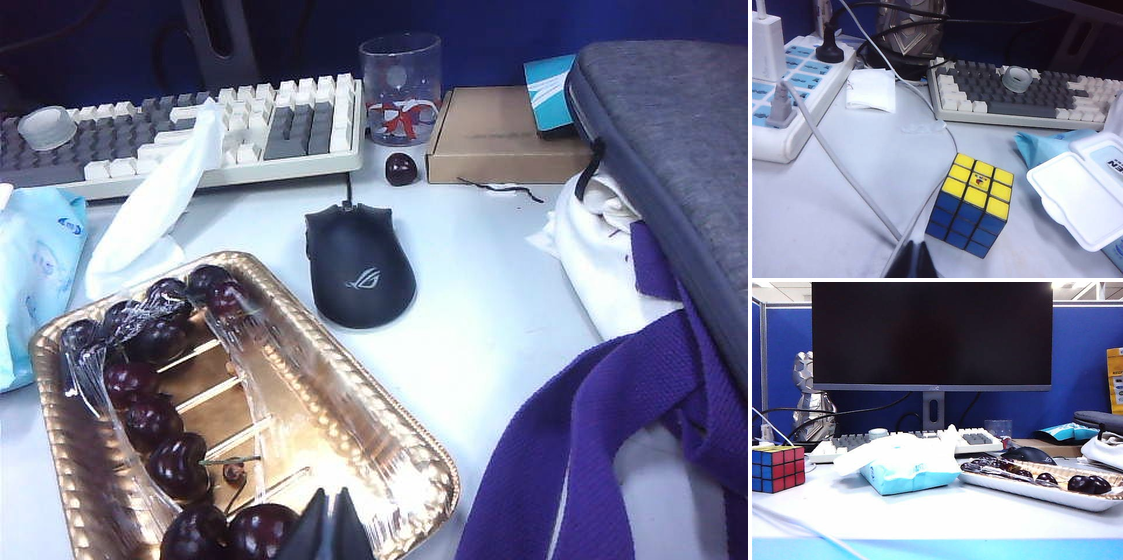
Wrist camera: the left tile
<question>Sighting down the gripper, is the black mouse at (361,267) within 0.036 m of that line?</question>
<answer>no</answer>
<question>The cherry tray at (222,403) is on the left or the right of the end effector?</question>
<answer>left</answer>
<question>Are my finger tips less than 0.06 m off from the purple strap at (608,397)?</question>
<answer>no</answer>
